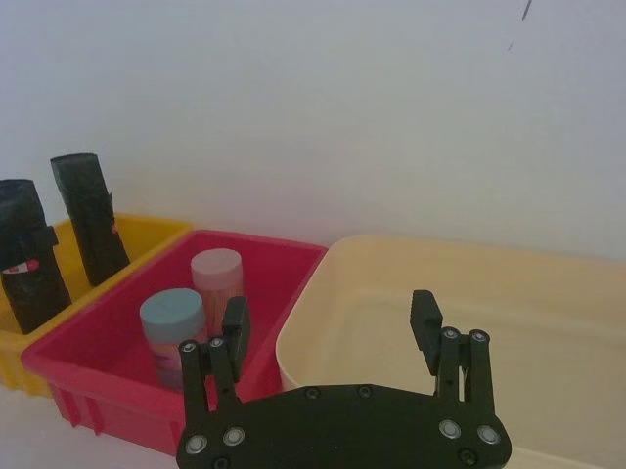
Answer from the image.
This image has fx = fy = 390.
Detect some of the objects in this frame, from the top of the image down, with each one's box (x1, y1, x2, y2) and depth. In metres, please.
black wrapped package: [51, 153, 129, 286], 0.414 m
black wrapped package: [0, 180, 70, 333], 0.353 m
yellow plastic bin: [0, 213, 192, 397], 0.511 m
red plastic bin: [22, 231, 327, 454], 0.264 m
beige plastic bin: [277, 235, 626, 469], 0.410 m
jar with pink lid: [191, 248, 244, 336], 0.362 m
jar with blue lid: [140, 288, 207, 389], 0.298 m

